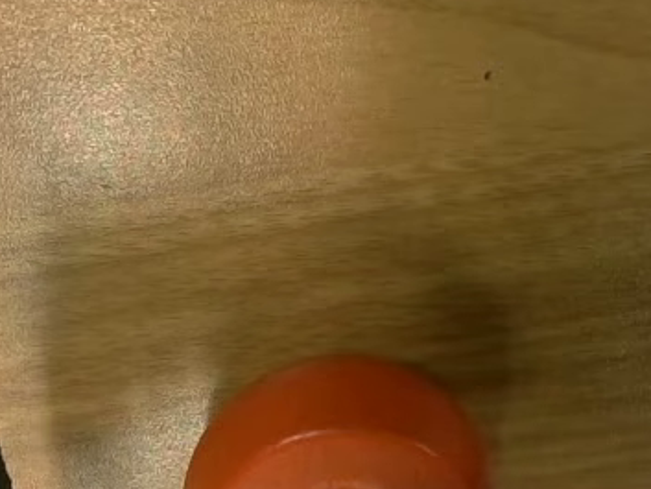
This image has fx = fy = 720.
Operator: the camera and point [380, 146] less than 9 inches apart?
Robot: Yes
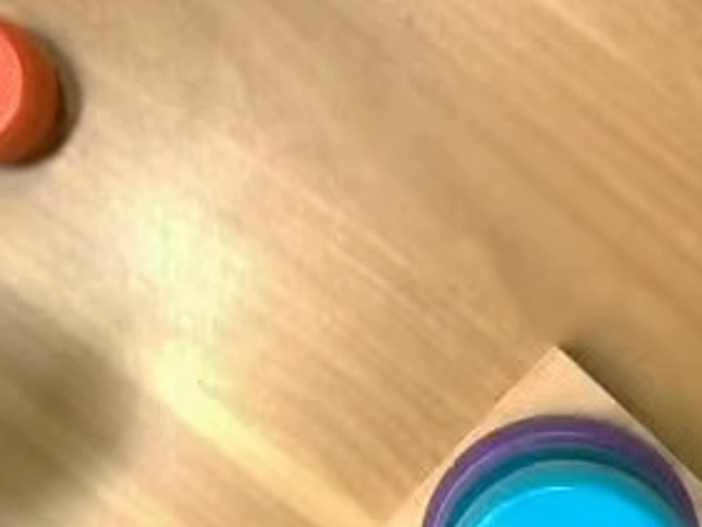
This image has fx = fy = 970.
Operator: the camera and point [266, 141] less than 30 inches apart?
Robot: Yes
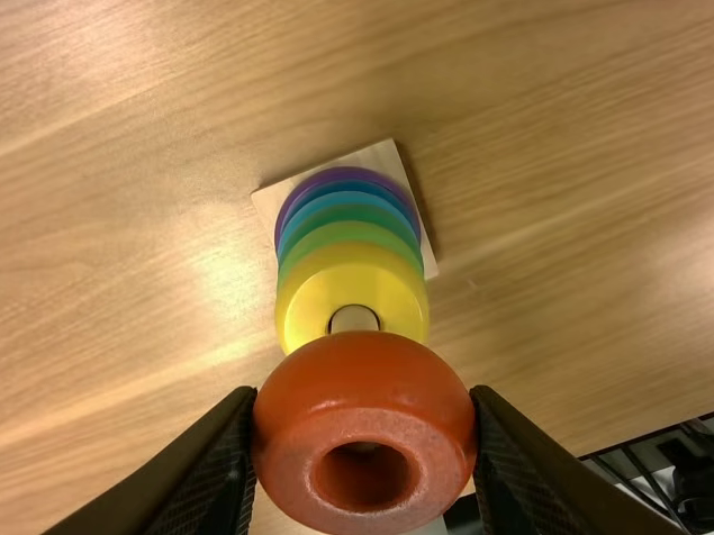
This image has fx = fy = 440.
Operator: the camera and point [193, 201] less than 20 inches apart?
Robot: Yes
